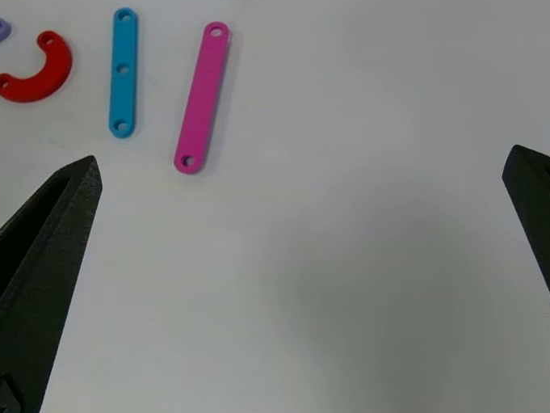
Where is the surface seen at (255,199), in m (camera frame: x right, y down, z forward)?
(-0.014, -0.005, 0.376)

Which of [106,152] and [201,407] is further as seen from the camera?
[106,152]

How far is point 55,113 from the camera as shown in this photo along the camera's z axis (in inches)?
15.87

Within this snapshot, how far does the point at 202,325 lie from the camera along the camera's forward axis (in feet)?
1.137

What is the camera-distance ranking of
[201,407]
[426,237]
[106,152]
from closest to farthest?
[201,407] < [426,237] < [106,152]

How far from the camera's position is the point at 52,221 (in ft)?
0.328

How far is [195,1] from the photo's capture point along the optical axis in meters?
0.439

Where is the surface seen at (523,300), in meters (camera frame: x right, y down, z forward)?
(0.163, 0.061, 0.350)

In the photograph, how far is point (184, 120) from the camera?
385 mm

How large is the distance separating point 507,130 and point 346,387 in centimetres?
22.1

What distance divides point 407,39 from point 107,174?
0.848 feet

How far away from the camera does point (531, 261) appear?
358 millimetres

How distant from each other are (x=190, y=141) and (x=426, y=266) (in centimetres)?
18.6

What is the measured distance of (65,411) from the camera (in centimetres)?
32.9

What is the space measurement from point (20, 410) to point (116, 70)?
35.9 cm

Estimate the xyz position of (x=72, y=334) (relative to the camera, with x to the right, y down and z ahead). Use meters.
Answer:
(-0.134, 0.084, 0.346)

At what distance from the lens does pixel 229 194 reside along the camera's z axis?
0.378 metres

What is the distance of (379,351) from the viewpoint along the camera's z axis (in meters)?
0.339

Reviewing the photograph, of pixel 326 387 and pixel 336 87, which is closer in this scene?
pixel 326 387

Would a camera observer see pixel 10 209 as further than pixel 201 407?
Yes

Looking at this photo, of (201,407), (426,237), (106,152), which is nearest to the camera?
(201,407)

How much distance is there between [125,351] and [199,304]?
0.056 metres

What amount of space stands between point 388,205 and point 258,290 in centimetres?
10.9
